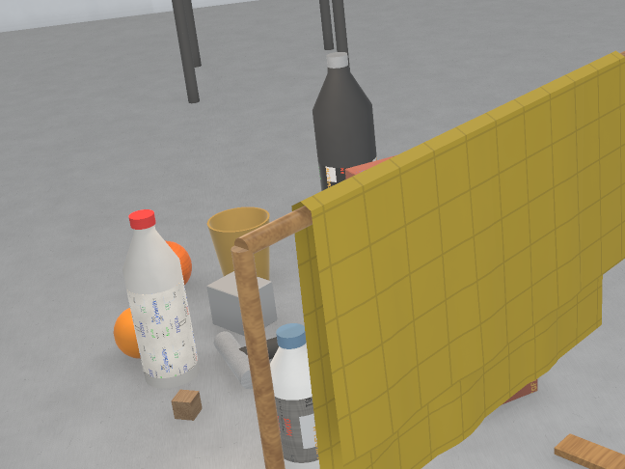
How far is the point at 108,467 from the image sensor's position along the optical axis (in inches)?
42.43

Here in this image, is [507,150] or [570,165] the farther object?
[570,165]

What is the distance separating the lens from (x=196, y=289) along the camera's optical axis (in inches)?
57.41

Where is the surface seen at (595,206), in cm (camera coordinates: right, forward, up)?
(22.3, 76.7, 2.2)

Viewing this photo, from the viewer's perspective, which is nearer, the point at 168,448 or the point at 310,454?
the point at 310,454

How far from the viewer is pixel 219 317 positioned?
133.6cm

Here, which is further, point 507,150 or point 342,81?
point 342,81

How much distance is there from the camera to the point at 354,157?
141.3cm

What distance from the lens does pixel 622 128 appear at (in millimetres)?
776

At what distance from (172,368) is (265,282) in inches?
7.34

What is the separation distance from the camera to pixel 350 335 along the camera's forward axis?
1.911 ft

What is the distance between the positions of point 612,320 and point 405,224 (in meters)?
0.73

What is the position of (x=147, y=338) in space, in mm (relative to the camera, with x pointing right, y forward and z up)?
(-200, 1189, -126)

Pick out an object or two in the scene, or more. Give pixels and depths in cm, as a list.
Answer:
- bottle (159, 306): 116.9 cm
- block (186, 404): 113.6 cm

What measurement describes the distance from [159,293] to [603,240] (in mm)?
565

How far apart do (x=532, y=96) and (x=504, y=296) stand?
0.14 m

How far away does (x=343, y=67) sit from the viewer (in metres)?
1.39

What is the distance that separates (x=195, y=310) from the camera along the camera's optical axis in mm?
1399
